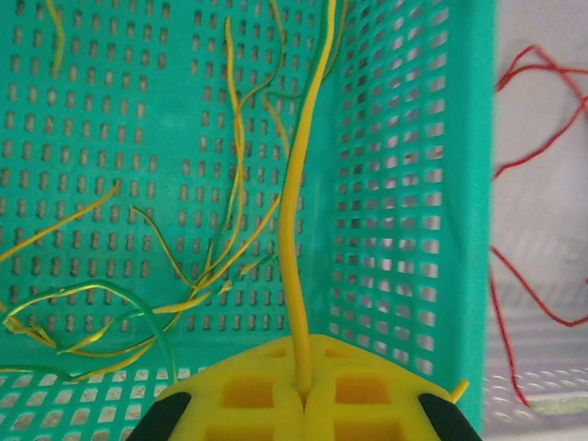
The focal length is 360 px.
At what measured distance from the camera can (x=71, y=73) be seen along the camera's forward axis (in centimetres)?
19.5

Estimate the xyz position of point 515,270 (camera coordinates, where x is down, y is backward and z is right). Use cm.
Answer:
(3.8, -27.7, 16.8)

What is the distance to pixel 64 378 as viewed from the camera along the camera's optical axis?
0.173 metres

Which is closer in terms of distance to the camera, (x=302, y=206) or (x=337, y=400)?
(x=337, y=400)

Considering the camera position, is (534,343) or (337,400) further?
(534,343)

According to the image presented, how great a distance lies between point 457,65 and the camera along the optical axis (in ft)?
0.499

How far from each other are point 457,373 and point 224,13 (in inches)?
9.02

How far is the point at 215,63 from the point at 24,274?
0.513 feet

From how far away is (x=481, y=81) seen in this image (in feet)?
0.483

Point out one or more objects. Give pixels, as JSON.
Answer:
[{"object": "yellow cable", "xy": [290, 258]}]

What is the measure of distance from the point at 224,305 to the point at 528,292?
237 mm

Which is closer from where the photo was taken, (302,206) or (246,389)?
(246,389)

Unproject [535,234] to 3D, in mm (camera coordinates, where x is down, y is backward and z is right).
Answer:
(11, -286, 190)

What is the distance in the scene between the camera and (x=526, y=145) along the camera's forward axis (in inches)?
11.25

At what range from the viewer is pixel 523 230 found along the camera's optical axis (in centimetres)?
28.3

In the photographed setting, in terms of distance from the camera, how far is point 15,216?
0.606 feet

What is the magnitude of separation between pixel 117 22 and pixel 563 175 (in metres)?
0.344

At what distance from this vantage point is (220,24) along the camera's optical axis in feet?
0.713
